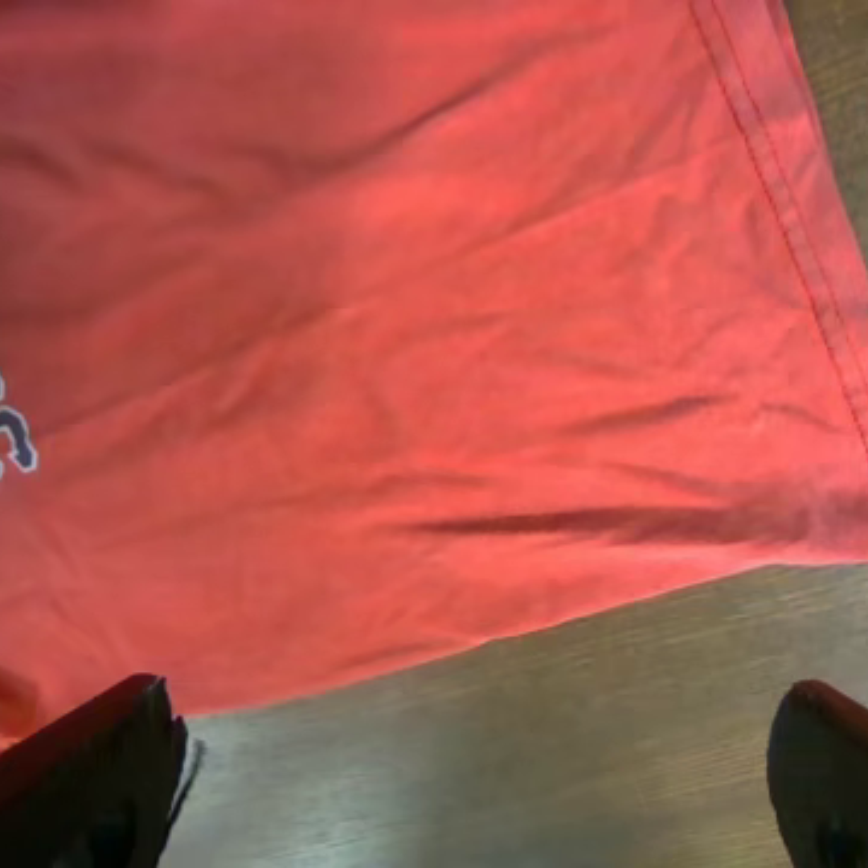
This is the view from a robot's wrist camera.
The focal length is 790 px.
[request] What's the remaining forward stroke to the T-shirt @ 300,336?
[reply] 21.3 centimeters
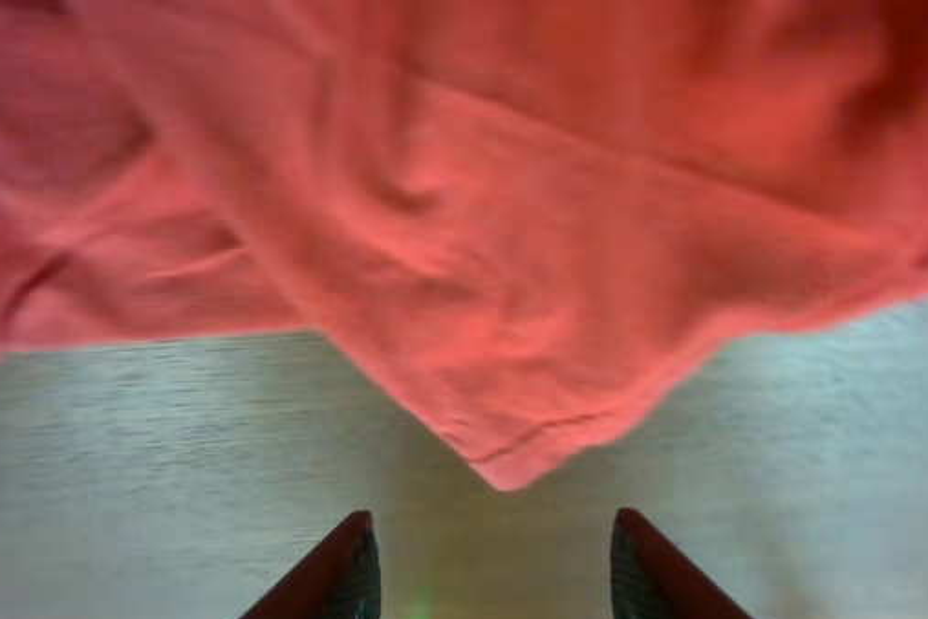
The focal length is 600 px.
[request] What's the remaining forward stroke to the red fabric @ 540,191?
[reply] 7.4 centimeters
